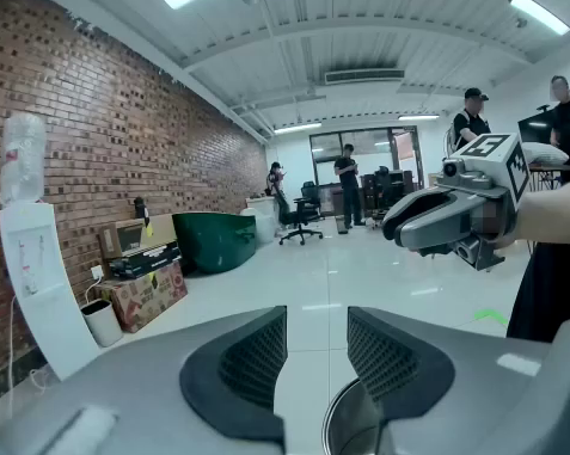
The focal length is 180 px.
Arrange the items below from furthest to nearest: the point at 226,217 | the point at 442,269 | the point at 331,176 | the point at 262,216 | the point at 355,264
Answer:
the point at 331,176 → the point at 262,216 → the point at 226,217 → the point at 355,264 → the point at 442,269

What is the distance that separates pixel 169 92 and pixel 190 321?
2.60 m

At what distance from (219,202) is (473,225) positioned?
3.14m

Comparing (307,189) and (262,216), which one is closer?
(262,216)

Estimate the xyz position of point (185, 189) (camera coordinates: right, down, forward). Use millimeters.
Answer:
(-1296, -484, 2227)

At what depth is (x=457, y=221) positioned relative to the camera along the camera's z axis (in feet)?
0.37

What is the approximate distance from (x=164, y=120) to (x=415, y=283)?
3.00 m

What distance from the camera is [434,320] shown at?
642 mm

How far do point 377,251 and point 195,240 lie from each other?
1.89 metres

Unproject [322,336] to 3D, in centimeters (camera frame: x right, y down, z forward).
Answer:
(16.6, 53.2, 79.1)

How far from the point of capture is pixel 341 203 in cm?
438.5

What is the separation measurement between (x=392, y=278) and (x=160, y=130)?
9.137ft

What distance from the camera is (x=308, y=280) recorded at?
1.46m

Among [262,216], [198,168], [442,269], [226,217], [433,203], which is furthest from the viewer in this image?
[262,216]

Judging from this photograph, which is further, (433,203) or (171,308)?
(171,308)

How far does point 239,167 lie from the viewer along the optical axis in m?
3.80

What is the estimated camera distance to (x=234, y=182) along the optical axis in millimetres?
3526

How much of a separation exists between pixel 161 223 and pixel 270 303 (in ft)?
3.62

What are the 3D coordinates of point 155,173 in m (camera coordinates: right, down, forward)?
(-1.424, -0.568, 1.766)

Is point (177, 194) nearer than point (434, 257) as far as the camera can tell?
No

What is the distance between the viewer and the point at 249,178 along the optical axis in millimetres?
4243

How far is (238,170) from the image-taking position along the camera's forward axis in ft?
12.22

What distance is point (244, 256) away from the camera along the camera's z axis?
223.7cm
